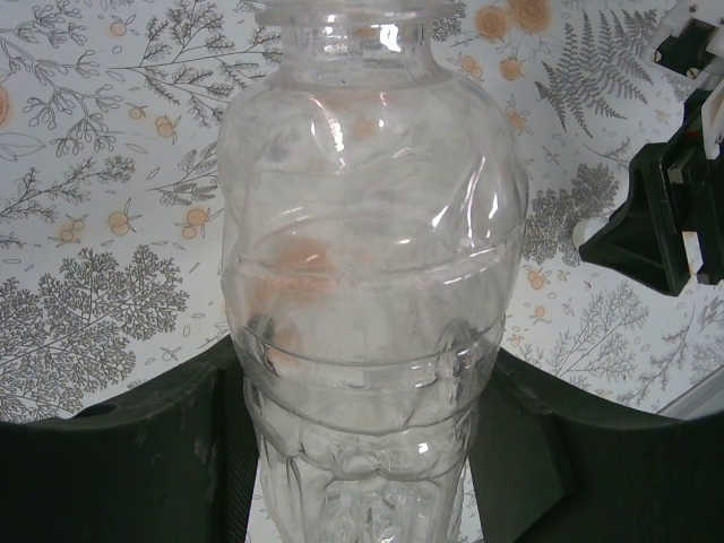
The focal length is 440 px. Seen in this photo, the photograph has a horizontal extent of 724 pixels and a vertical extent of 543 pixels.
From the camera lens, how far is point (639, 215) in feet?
0.895

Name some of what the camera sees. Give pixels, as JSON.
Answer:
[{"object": "clear bottle", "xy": [368, 226]}]

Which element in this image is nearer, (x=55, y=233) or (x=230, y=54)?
(x=55, y=233)

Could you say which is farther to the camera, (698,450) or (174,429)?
(174,429)

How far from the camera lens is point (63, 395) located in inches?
10.74

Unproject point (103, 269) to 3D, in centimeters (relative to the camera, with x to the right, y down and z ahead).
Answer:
(-16.2, -0.2, 28.0)

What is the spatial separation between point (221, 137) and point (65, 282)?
0.444ft

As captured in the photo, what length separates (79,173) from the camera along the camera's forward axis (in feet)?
0.908

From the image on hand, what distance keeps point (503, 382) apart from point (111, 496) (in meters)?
0.074

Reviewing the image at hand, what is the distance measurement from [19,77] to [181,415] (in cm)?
29.7

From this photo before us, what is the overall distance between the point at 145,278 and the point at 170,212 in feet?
0.152

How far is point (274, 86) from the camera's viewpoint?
1.022 ft

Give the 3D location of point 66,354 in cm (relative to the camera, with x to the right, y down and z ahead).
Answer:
(-18.2, 5.1, 27.3)

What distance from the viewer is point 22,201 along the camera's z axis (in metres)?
0.268

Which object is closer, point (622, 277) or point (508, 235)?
point (508, 235)

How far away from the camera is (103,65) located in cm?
28.1

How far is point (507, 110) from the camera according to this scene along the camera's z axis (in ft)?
1.183

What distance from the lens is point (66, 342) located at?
0.273 meters
